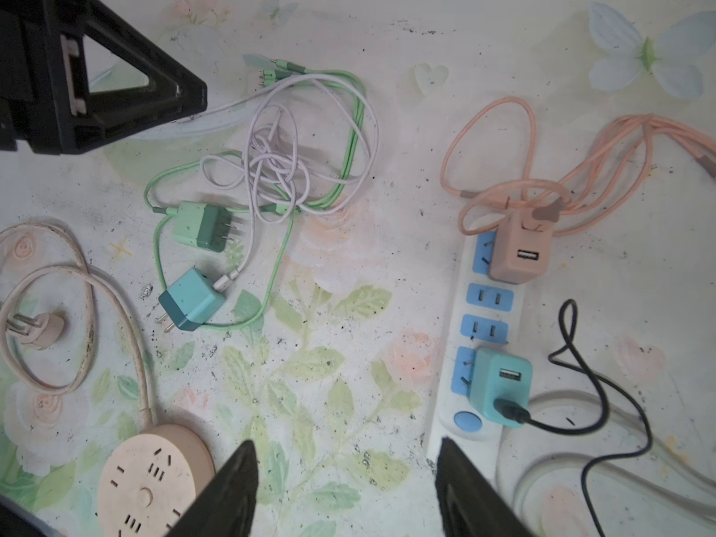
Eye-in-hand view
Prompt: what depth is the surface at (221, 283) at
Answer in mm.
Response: roughly 297 mm

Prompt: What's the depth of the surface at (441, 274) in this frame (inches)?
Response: roughly 10.9 in

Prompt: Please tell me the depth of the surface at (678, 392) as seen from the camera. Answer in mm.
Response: roughly 238 mm

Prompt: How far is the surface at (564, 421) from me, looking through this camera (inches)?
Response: roughly 9.6 in

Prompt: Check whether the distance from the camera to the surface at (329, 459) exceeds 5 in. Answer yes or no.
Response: yes

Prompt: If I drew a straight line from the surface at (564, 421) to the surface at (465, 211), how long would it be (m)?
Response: roughly 0.178 m

